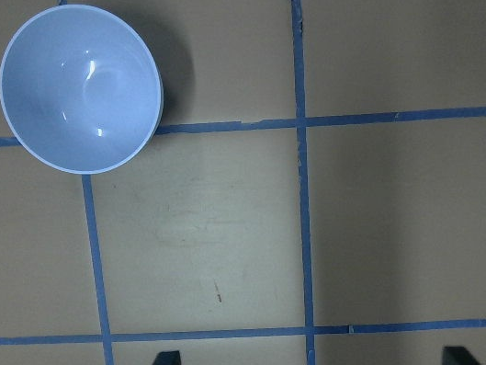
* **the blue bowl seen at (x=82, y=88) relative offset (hand frame) (m):** 0.216 to the left, 0.146 up, 0.300 forward
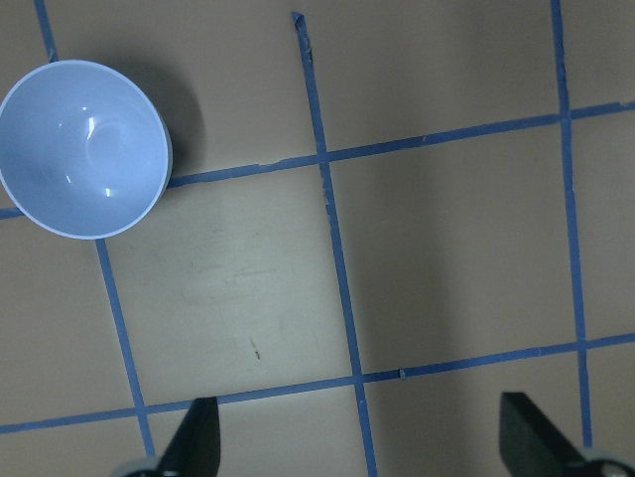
* **the blue bowl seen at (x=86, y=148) relative offset (hand frame) (m):** 0.242 to the left, 0.113 up, 0.300 forward
